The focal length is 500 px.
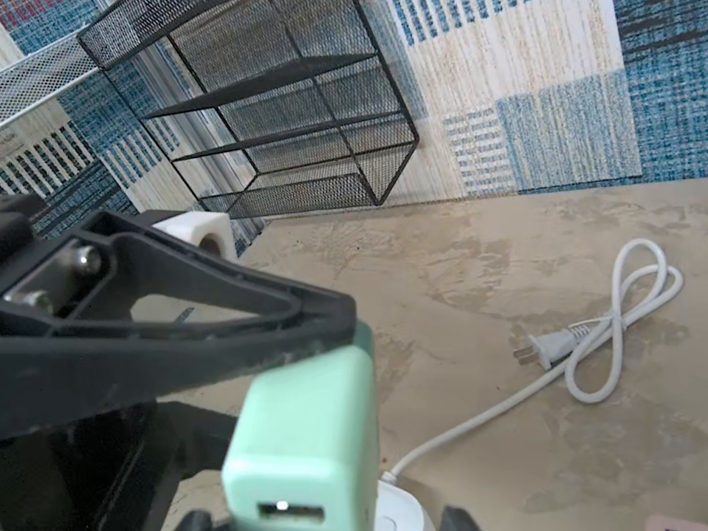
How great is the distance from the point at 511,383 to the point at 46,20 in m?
0.758

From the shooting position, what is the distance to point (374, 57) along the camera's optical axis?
1.947 feet

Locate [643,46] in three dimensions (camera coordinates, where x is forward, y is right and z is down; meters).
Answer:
(0.471, 0.263, -0.188)

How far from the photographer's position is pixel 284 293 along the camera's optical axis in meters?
0.118

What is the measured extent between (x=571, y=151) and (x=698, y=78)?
0.126 m

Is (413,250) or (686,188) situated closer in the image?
(686,188)

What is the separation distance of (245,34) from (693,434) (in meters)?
0.631

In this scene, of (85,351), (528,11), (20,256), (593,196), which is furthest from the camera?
(593,196)

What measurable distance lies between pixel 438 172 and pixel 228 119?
356 millimetres

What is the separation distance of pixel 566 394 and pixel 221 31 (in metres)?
0.601

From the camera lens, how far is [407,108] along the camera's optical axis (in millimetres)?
633

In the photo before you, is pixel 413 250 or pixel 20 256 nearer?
pixel 20 256

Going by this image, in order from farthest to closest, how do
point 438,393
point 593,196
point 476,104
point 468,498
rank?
1. point 476,104
2. point 593,196
3. point 438,393
4. point 468,498

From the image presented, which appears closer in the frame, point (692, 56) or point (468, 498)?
point (468, 498)

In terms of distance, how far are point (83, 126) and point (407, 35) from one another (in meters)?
0.492

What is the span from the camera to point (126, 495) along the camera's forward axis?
0.448 feet

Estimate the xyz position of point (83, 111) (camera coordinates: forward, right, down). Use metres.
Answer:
(0.721, -0.407, -0.216)

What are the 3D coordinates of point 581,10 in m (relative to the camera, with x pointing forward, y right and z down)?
(0.476, 0.210, -0.223)

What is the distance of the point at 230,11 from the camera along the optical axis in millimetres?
653

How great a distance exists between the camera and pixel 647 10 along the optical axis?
452mm

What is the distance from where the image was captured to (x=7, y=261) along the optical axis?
0.362 feet

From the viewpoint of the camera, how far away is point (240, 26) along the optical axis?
661 millimetres

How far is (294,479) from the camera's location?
0.088m
